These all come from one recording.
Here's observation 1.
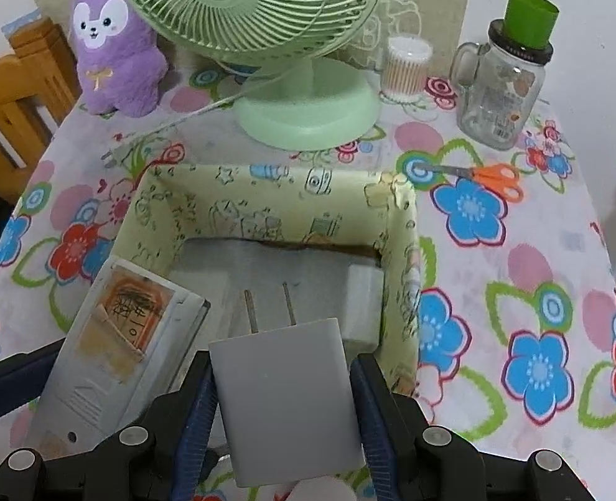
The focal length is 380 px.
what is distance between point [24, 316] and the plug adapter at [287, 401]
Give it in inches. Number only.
13.9

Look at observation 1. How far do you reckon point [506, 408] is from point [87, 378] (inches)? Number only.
11.7

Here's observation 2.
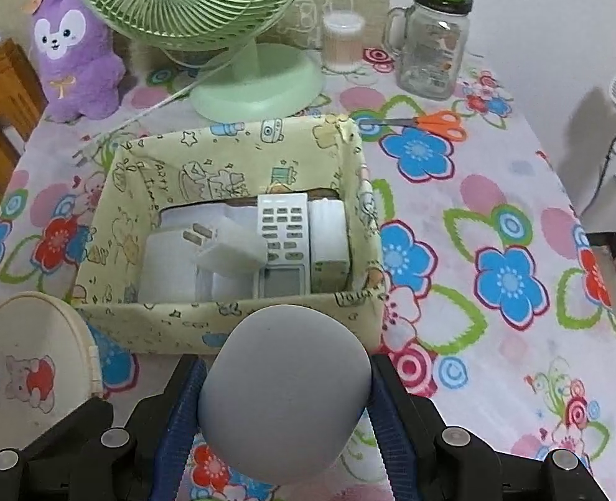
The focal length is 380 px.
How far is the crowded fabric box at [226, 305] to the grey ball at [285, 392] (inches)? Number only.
4.5

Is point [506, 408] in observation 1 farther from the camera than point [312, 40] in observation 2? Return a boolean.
false

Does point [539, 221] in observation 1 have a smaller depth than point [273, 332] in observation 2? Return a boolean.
false

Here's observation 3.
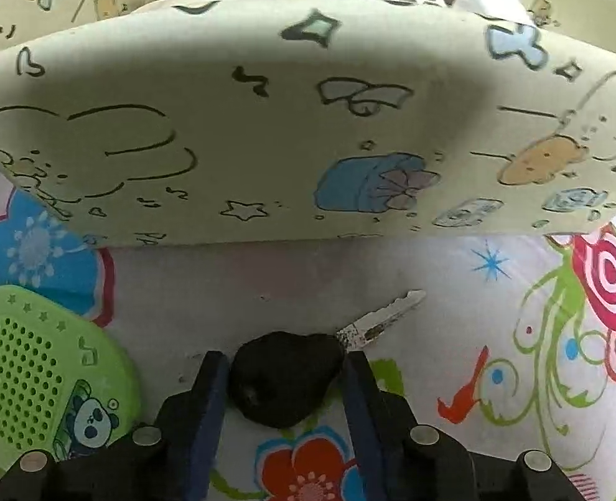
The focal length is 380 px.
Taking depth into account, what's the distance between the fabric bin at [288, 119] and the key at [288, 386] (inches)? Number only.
3.1

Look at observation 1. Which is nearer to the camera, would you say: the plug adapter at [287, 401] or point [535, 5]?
plug adapter at [287, 401]

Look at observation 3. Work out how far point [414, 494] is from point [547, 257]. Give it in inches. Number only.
4.7

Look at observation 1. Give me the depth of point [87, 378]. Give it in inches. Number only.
4.6

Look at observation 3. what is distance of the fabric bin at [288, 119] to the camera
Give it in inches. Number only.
2.4

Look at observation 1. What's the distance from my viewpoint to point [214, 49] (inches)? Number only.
11.0

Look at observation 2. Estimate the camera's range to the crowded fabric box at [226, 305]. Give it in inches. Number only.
8.2

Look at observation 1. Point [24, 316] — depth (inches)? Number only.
12.2

